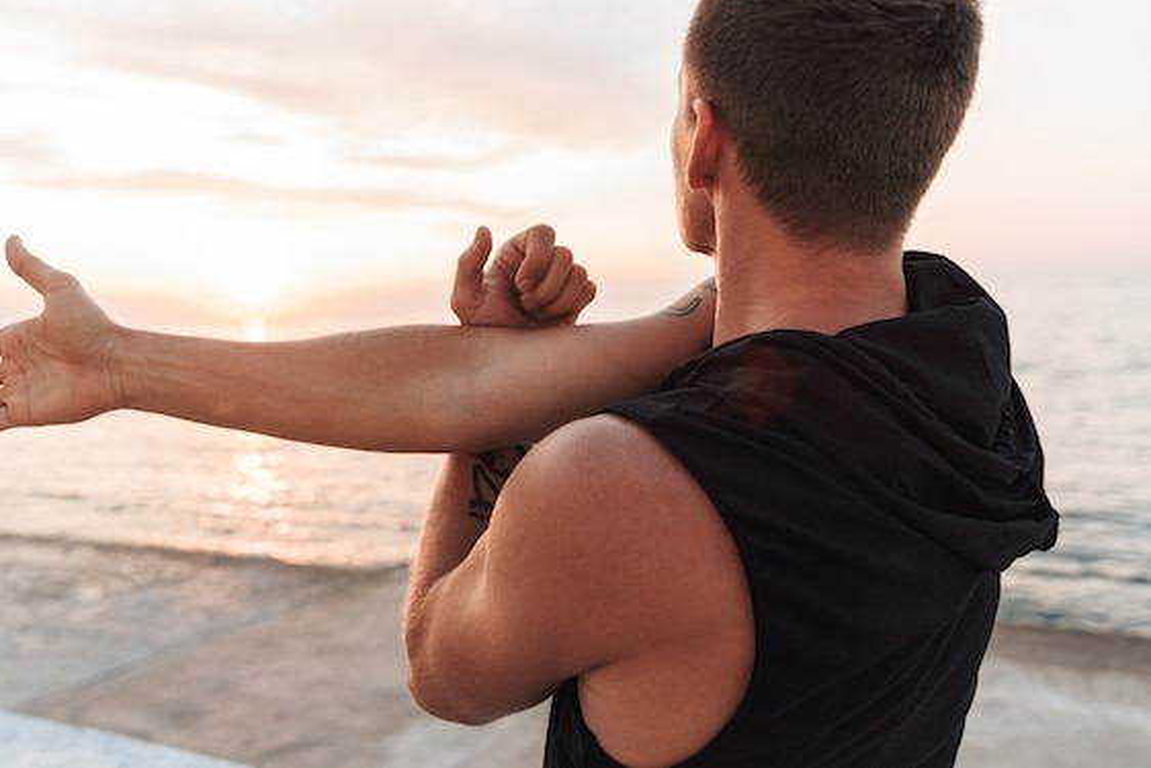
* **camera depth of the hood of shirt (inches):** 37.9
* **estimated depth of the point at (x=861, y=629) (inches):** 37.8
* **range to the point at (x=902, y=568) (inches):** 38.0
